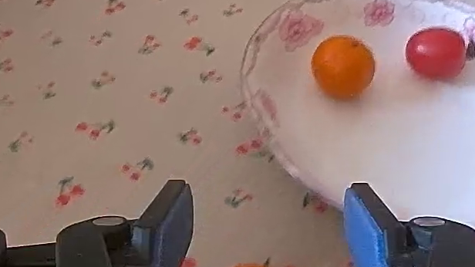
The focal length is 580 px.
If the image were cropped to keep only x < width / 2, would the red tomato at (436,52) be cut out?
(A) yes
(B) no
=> (A) yes
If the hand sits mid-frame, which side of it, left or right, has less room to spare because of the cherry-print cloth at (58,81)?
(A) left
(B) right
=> (A) left
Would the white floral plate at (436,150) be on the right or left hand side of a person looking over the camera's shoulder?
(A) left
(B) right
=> (B) right
